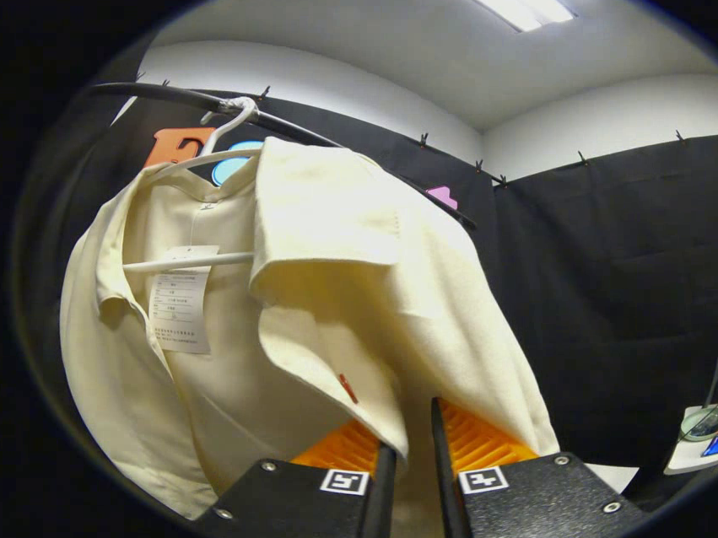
deeper object, the shirt near (339, 302) vs pixel (223, 217) - pixel (223, 217)
extra depth of pixel (612, 286) over pixel (381, 254) - 0.615 m
depth reading for pixel (344, 78) - 1.478 m
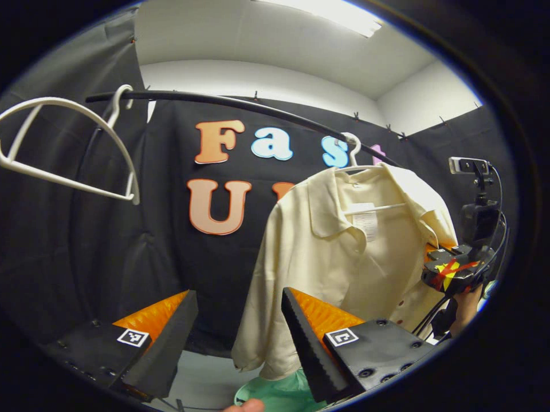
deeper object, pixel (153, 233) vs pixel (127, 236) - pixel (153, 233)
extra depth of the cream shirt near (331, 252) over the black rail near (231, 100) - 0.108 m
depth reading for pixel (107, 141) - 0.469 m
